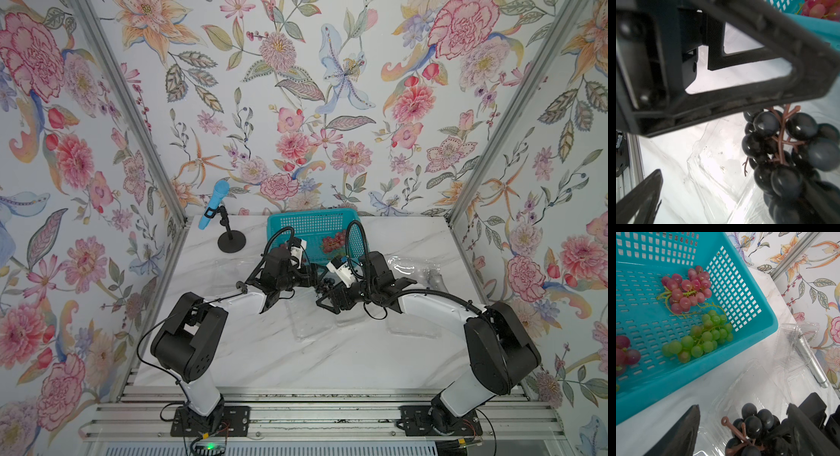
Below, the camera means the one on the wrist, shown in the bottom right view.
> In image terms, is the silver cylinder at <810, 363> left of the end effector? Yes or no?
No
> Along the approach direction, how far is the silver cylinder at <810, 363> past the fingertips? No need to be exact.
32cm
